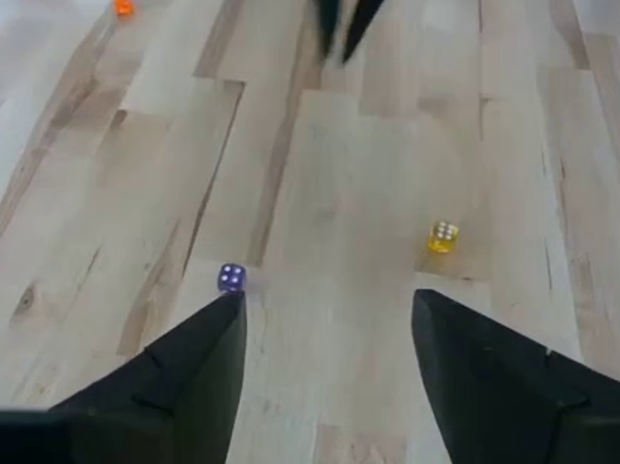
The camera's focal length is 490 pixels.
(1) How far is the tiny purple die located at 232,273 laterally from where the fingertips are?
Options: left by 43mm | right by 43mm
Solution: left by 43mm
(2) Which side would I find the tiny yellow die located at 442,238 on relative to my fingers, left or right?
Options: right | left
Solution: right
(3) How far is the tiny yellow die located at 442,238 from me, looking through this camera?
Options: 127mm | 189mm | 283mm
Solution: 283mm
(4) gripper pushed 300mm where it points... still short of the tiny purple die located at 232,273?
Options: Yes | No
Solution: No
